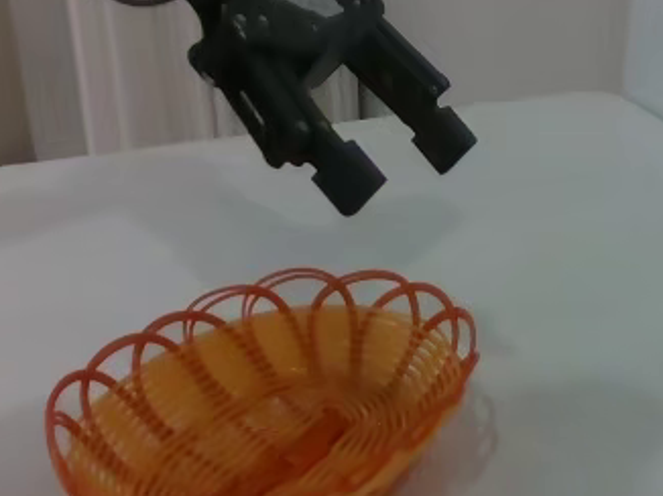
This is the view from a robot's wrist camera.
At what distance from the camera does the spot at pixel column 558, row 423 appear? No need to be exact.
about 48 cm
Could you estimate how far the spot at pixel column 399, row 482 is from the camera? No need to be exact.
about 45 cm
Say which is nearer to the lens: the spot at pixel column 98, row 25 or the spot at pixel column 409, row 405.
the spot at pixel column 409, row 405
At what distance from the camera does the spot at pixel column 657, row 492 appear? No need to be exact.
about 43 cm
